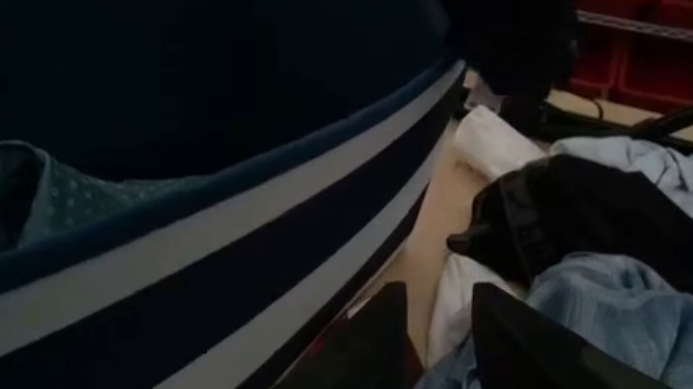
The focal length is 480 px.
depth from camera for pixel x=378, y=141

It's about 20.3cm away.

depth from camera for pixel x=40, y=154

It's about 19.6cm away.

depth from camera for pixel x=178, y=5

It's about 41.8cm away.

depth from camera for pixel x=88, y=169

It's about 41.5cm away.

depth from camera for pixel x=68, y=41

It's about 37.6cm away.

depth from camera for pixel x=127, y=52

It's about 40.5cm away.

